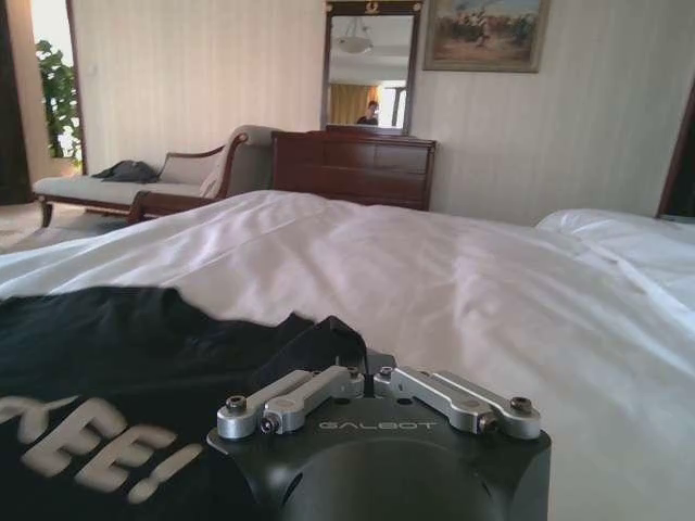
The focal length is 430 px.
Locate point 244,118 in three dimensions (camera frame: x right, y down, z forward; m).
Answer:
(-0.805, -1.196, 3.494)

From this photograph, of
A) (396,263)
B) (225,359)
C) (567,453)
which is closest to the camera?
(567,453)

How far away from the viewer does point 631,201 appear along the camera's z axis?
9.661ft

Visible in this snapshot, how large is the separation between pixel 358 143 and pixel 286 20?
1237mm

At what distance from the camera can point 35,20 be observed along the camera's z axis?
4.064 m

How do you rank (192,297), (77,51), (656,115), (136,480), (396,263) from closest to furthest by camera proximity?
(136,480) → (192,297) → (396,263) → (656,115) → (77,51)

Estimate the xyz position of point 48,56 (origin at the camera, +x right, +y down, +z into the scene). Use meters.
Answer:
(-2.904, -2.045, 4.158)

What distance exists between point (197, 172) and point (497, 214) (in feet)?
8.058

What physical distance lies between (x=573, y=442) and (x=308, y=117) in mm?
3337

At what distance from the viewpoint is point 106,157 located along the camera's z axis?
12.777 ft

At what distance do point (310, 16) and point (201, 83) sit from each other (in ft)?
3.440

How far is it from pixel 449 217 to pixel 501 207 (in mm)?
2035

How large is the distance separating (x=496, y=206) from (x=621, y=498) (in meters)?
3.123

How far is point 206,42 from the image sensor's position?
134.65 inches

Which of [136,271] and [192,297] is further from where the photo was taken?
[136,271]

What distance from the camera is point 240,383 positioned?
0.361 m

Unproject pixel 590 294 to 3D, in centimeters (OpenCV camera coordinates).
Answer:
(38.1, 4.8, 64.9)

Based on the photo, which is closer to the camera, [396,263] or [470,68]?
[396,263]

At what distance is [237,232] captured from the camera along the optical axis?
0.859 m

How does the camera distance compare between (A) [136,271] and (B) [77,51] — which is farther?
(B) [77,51]

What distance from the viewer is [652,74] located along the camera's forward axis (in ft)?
9.011

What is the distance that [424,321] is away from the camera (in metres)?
0.526

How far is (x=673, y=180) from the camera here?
8.986ft
